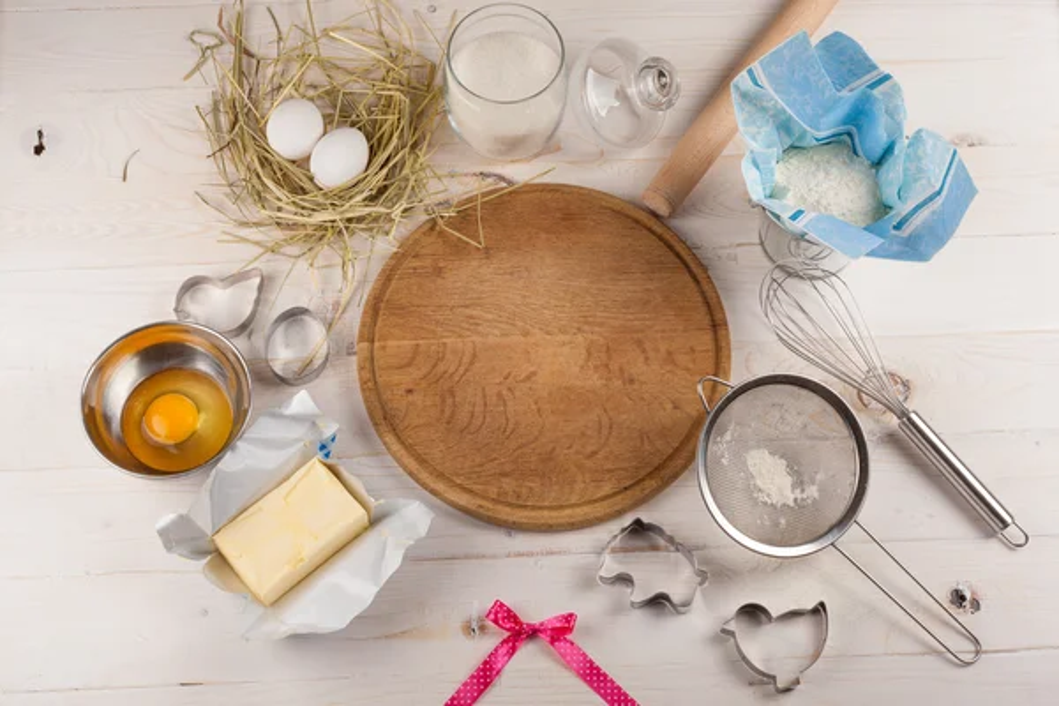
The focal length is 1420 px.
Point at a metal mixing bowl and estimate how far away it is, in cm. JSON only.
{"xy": [149, 362], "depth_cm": 106.3}
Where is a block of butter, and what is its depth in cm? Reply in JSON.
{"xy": [292, 532], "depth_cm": 100.6}
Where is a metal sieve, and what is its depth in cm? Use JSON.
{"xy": [791, 473], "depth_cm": 106.5}
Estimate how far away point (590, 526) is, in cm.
107.1
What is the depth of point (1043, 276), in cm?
114.4
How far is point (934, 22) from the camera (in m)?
1.189
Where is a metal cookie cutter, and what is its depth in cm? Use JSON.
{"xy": [629, 579], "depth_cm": 106.0}
